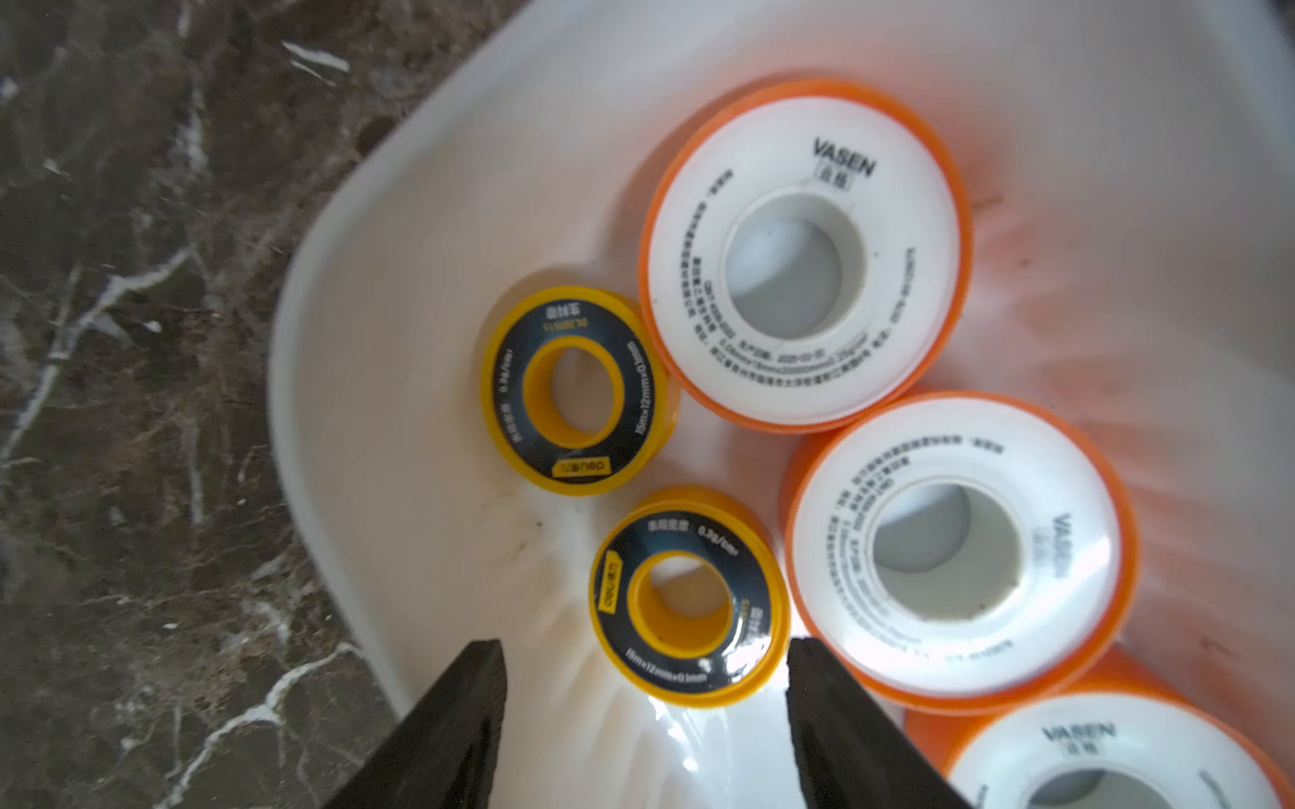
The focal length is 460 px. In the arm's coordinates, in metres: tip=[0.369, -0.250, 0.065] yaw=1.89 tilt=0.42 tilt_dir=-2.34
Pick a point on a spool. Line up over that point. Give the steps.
Spool: pixel (689, 594)
Spot straight below the gripper: (675, 559)
Gap right in the picture ≈ 0.005 m
Gap up in the picture ≈ -0.010 m
Picture right, in the arm's axes = (cos(yaw), sin(yaw)) = (cos(1.89), sin(1.89)) = (-0.314, 0.949)
Picture up, in the arm's axes = (-sin(yaw), cos(yaw)) = (-0.949, -0.314)
Move = gap right · picture right + gap up · picture up = 0.005 · (-0.314, 0.949) + (-0.010) · (-0.949, -0.314) = (0.008, 0.008) m
Goal = tip + move = (0.369, -0.250) + (0.008, 0.008) = (0.377, -0.242) m
Distance to move = √(0.008² + 0.008²) = 0.011 m
Already lined up (within 0.02 m)? 0.011 < 0.02, so yes
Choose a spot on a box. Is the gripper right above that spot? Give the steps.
Box: pixel (335, 392)
Spot straight below the gripper: (675, 559)
Gap right in the picture ≈ -0.064 m
Gap up in the picture ≈ 0.053 m
Picture right, in the arm's axes = (cos(yaw), sin(yaw)) = (cos(1.89), sin(1.89)) = (-0.314, 0.949)
Picture up, in the arm's axes = (-sin(yaw), cos(yaw)) = (-0.949, -0.314)
Move = gap right · picture right + gap up · picture up = -0.064 · (-0.314, 0.949) + 0.053 · (-0.949, -0.314) = (-0.030, -0.077) m
Goal = tip + move = (0.369, -0.250) + (-0.030, -0.077) = (0.339, -0.327) m
Distance to move = √((-0.030)² + (-0.077)²) = 0.083 m
Lined up (within 0.02 m)? 0.083 ≥ 0.02, so no
